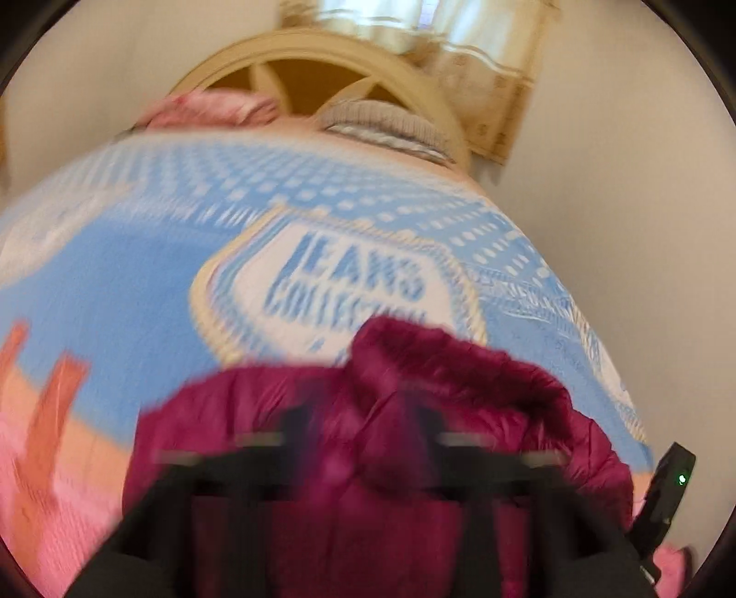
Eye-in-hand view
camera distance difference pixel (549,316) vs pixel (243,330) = 16.9 centimetres
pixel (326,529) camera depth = 12.5 centimetres
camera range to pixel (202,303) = 24.1 centimetres
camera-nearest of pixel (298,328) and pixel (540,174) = pixel (298,328)
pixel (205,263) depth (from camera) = 28.0 centimetres
